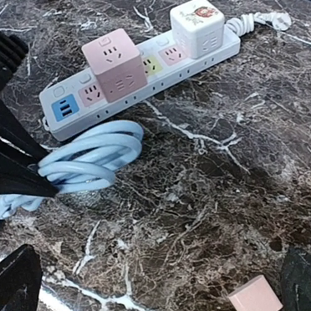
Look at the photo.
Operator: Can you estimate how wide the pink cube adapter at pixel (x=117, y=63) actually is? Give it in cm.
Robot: about 5.6 cm
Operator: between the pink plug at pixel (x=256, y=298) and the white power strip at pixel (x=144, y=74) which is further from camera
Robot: the white power strip
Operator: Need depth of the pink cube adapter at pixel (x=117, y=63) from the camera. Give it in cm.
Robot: about 32.2 cm
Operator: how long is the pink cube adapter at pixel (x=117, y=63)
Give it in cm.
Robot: about 8.0 cm
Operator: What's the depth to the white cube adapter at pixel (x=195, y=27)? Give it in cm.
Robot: about 34.1 cm
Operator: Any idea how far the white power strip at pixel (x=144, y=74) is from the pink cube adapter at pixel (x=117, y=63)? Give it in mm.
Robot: about 47 mm
